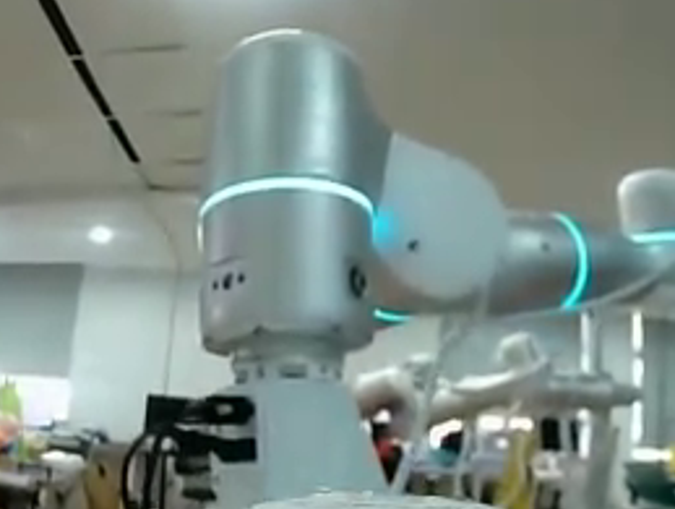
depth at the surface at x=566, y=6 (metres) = 1.984
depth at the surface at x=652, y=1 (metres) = 1.814
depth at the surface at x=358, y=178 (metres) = 0.347
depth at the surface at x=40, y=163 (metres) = 3.458
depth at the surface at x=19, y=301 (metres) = 4.520
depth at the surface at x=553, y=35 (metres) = 2.164
